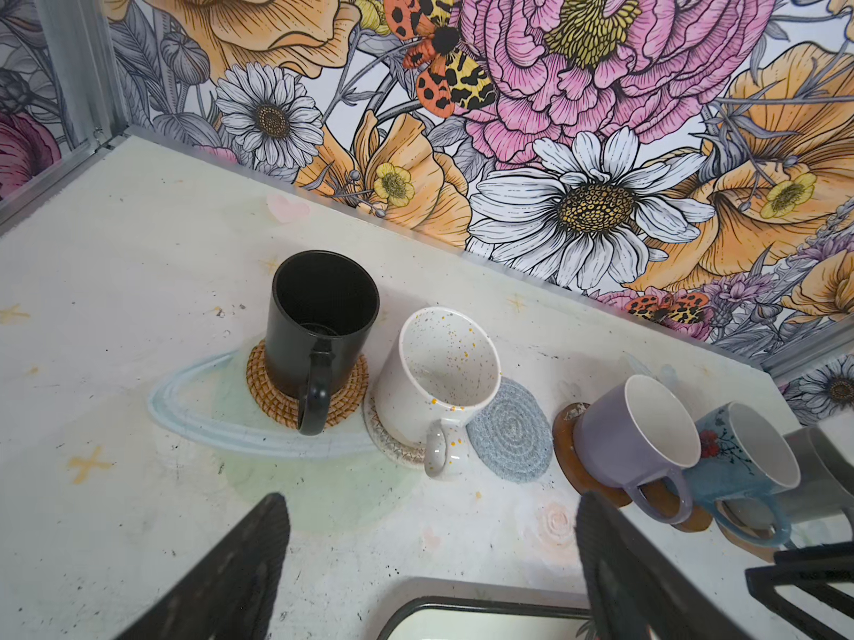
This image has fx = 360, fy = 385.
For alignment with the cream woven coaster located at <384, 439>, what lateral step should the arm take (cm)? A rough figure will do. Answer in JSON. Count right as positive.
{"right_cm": -4}

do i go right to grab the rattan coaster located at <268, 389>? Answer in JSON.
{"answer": false}

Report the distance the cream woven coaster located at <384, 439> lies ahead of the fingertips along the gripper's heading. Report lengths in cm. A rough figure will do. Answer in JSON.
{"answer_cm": 18}

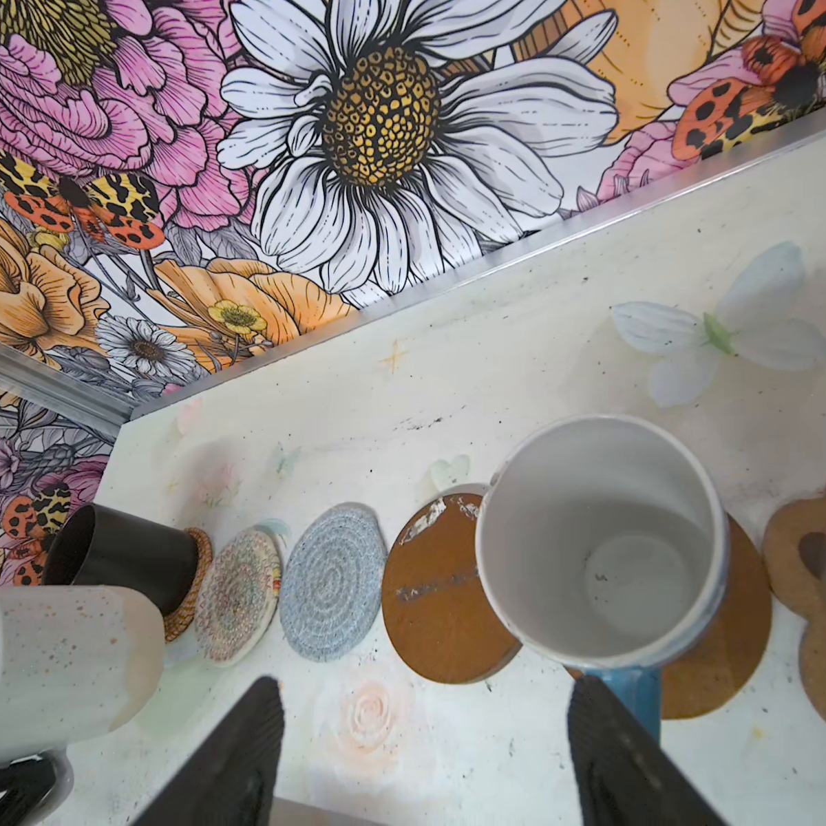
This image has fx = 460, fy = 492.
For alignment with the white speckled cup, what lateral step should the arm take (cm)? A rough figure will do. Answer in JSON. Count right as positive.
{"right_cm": -21}

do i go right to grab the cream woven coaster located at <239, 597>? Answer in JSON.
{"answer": false}

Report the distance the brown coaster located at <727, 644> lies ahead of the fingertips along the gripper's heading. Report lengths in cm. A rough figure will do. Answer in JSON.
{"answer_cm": 8}

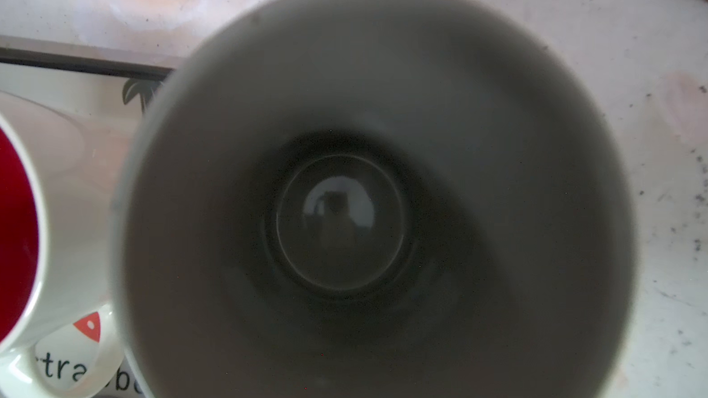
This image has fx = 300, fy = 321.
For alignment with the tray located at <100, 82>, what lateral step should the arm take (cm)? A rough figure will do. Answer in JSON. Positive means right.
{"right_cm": -11}

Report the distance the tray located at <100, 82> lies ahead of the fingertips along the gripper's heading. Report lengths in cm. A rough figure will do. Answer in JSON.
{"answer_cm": 11}

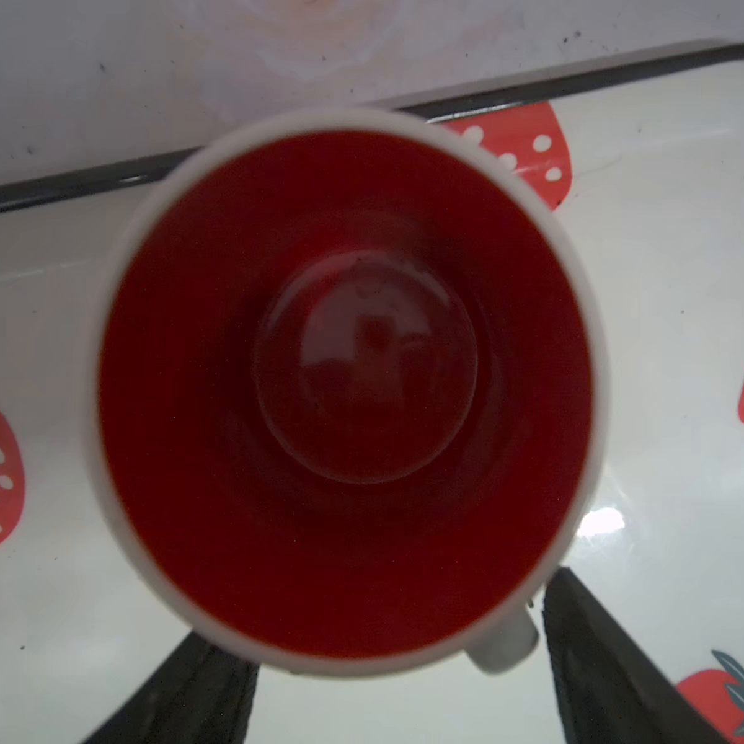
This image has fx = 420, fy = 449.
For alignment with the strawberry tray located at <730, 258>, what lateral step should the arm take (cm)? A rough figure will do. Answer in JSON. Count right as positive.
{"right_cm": 12}

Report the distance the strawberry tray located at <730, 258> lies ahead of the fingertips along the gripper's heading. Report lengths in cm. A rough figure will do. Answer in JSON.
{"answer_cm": 9}

